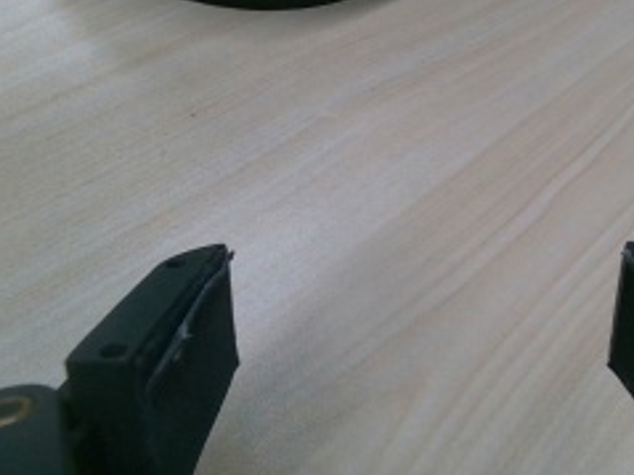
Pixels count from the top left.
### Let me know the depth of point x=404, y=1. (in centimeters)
21.0 cm

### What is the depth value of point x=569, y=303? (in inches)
6.4 in

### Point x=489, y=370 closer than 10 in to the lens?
Yes

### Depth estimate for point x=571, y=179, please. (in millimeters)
186 mm

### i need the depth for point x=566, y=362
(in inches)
6.1 in

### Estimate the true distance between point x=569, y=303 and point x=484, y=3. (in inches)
4.9 in

